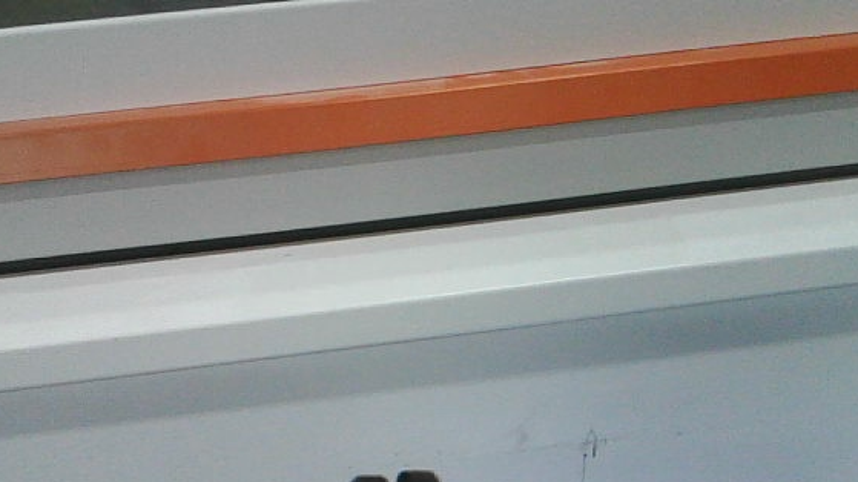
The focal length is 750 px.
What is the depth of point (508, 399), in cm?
34.5
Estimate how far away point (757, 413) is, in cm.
36.9
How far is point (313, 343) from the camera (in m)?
0.315
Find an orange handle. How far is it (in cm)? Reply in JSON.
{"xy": [412, 111], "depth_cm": 31.7}
